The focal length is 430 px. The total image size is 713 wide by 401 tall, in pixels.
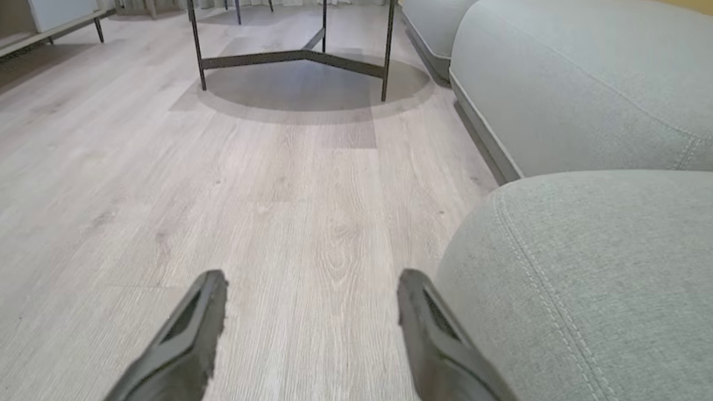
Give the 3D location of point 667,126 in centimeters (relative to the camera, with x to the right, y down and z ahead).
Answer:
(39.7, -9.4, 60.2)

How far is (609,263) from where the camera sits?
326 mm

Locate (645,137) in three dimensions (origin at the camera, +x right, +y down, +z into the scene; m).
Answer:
(0.379, -0.083, 0.618)

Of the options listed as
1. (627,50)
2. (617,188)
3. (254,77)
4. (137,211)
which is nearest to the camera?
(617,188)

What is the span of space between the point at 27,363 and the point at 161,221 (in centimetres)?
39.4

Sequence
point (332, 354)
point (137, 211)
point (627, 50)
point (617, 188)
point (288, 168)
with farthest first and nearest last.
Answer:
1. point (288, 168)
2. point (137, 211)
3. point (627, 50)
4. point (332, 354)
5. point (617, 188)

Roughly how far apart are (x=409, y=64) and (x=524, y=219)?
1766 millimetres

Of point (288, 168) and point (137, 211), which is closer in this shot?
point (137, 211)

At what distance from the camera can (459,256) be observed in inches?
17.58

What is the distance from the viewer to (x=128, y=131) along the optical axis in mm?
1357

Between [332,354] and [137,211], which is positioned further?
[137,211]

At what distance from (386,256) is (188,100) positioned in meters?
1.122

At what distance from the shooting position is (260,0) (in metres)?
3.336

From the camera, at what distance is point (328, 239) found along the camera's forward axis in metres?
0.907

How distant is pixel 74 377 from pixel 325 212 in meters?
0.578

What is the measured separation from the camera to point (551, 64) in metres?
0.887

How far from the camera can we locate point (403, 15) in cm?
245.9

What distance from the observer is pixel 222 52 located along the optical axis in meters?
2.248

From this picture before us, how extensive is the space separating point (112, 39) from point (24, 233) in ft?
6.661

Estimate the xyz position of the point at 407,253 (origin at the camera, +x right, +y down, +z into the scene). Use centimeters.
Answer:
(9.9, 10.6, 88.1)

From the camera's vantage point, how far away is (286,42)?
2.419 m

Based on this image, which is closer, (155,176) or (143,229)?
(143,229)

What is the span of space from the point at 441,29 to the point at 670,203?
1448mm
